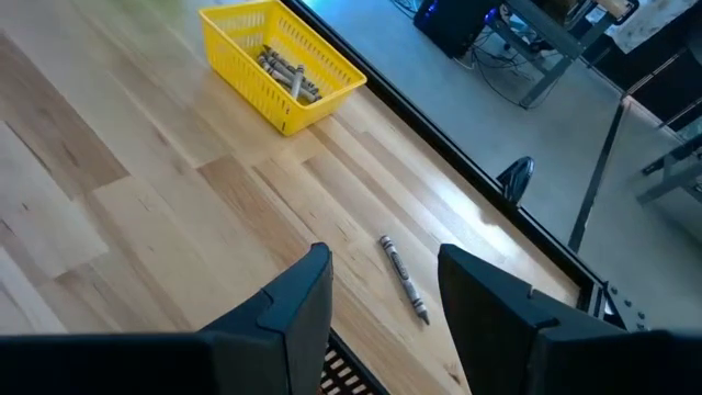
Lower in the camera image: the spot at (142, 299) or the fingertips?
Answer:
In the camera image, the spot at (142, 299) appears lower than the fingertips.
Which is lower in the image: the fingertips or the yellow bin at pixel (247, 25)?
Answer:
The fingertips are lower in the image.
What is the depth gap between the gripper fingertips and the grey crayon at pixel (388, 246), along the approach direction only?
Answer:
Along where the gripper points, the separation between its tips and the grey crayon at pixel (388, 246) is 8.4 in.
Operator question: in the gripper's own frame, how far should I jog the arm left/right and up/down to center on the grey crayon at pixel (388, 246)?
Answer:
To center the grey crayon at pixel (388, 246) on the tool axis, the gripper moves 0.7 in right and 4.3 in down.
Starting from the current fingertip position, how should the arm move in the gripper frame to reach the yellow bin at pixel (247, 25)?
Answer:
Along the gripper's own axes, the yellow bin at pixel (247, 25) is offset from the fingertips by 5.4 in left, 3.9 in up and 13.7 in forward.
